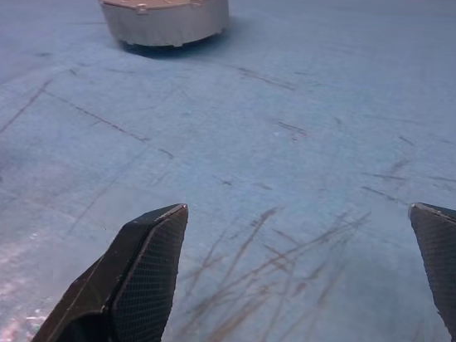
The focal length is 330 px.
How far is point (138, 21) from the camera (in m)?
0.225
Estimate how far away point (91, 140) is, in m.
0.172
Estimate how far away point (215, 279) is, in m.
0.116
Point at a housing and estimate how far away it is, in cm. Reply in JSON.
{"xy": [164, 12], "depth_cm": 21.9}
